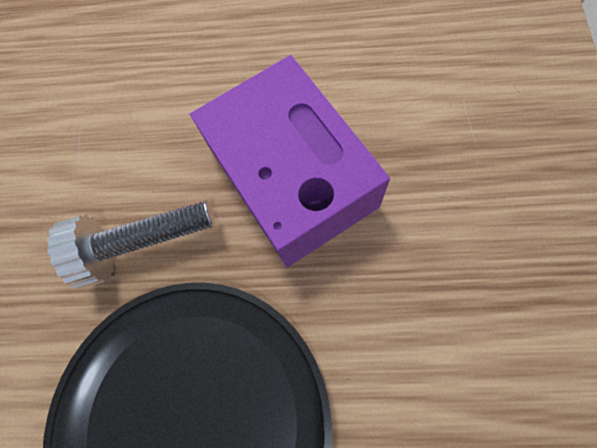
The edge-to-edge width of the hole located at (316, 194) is 0.022 meters.
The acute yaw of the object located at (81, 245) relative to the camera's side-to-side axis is 16 deg.
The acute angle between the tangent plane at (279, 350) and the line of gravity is 69 deg.
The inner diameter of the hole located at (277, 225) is 0.005 meters.
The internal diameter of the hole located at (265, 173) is 0.009 meters.
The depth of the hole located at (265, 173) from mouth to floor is 0.007 meters.
